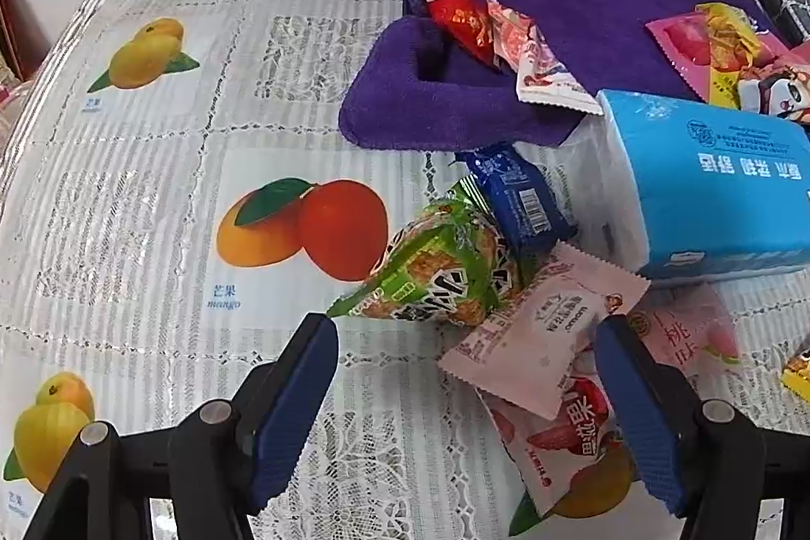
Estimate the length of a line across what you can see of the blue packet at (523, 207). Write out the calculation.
Actual size ≈ 5.6 cm
Endpoints: (489, 147), (548, 250)
Size in the image = √((548 − 489)² + (250 − 147)²) = 119 px
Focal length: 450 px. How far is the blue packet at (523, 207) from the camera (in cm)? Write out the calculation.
Distance from the camera = focal length × actual size / size in the image = 450 × 5.6 / 119 = 21.2 cm
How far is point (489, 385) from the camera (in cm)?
15.4
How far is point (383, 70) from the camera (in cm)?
21.2
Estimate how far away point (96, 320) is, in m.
0.157
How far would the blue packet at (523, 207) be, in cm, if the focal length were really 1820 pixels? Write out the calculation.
Distance from the camera = focal length × actual size / size in the image = 1820 × 5.6 / 119 = 85.6 cm
